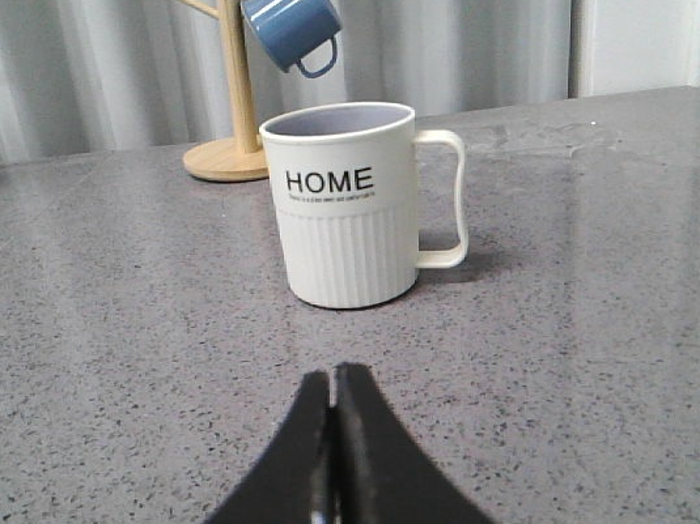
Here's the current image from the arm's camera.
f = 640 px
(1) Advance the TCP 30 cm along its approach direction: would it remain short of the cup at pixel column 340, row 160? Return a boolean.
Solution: False
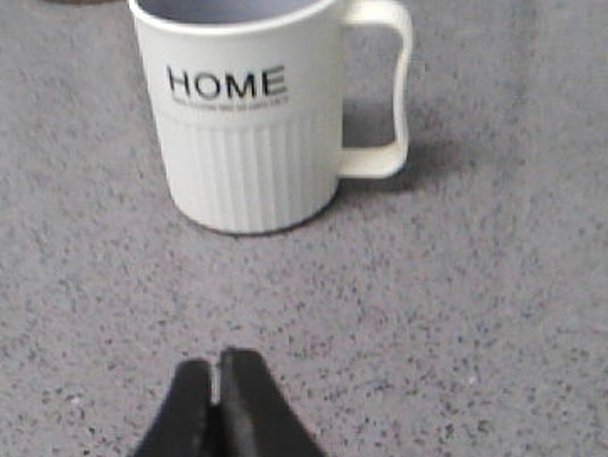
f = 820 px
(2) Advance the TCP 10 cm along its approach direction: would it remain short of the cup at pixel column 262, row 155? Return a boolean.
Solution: True
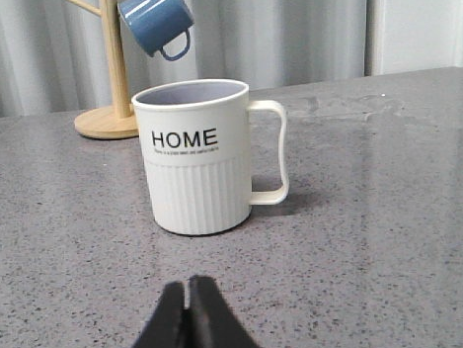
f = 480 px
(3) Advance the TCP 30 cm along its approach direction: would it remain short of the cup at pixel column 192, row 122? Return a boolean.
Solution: False
